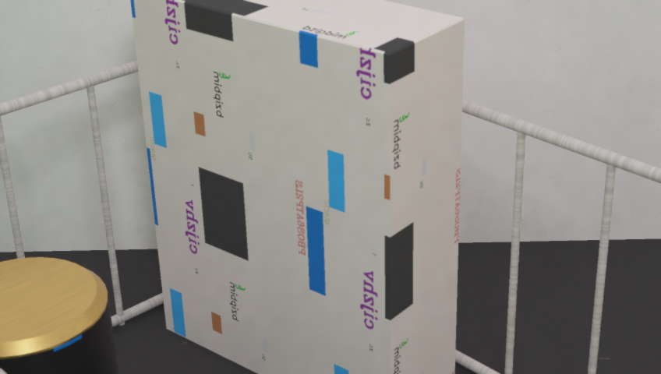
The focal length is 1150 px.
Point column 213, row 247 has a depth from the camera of 59cm.
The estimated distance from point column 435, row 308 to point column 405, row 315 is 3cm.
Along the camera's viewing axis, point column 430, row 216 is 53cm out.
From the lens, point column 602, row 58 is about 67cm away.
